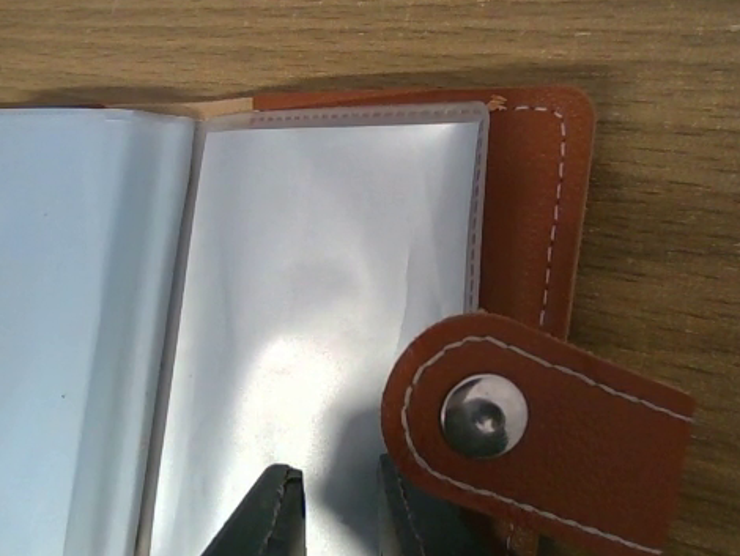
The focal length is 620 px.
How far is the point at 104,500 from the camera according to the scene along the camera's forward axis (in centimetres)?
11.3

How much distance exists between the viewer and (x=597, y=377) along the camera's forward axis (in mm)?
65

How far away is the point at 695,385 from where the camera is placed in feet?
0.276

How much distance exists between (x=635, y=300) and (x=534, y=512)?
3.8 centimetres

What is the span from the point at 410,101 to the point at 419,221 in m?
0.021

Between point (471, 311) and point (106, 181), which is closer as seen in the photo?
point (471, 311)

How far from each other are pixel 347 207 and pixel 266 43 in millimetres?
43

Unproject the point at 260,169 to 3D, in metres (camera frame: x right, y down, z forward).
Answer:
(-0.020, -0.019, 0.109)

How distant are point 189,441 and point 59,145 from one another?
2.60 inches

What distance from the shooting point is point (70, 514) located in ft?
0.376

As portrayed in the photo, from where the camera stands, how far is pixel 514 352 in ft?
0.215

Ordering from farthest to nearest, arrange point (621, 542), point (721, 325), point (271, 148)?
point (271, 148), point (721, 325), point (621, 542)

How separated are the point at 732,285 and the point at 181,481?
0.308ft

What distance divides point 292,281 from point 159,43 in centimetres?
6.8

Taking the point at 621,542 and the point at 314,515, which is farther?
the point at 314,515

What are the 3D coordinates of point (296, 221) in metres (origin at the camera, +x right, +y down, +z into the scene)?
(-0.013, -0.010, 0.104)

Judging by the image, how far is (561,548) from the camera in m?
0.089

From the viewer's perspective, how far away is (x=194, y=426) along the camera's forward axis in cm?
11.0

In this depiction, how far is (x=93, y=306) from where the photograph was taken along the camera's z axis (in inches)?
4.55

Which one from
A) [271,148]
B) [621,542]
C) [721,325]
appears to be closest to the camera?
[621,542]

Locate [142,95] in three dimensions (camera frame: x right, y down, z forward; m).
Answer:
(-0.050, -0.040, 0.133)

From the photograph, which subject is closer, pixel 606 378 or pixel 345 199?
pixel 606 378

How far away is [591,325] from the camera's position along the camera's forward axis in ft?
0.297
